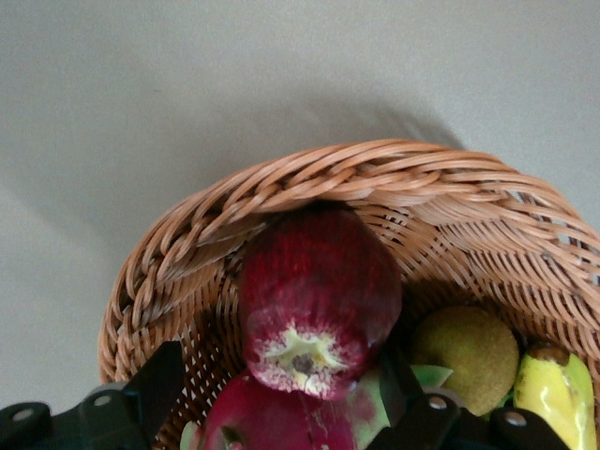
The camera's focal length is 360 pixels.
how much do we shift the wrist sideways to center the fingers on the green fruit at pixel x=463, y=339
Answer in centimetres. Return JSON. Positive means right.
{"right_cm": 8.7}
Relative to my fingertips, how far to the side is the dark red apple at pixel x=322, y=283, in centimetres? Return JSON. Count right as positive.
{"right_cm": 1.7}
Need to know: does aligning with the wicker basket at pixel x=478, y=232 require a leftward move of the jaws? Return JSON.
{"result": false}
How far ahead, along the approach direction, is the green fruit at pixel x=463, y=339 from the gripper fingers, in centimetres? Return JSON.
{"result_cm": 1.0}
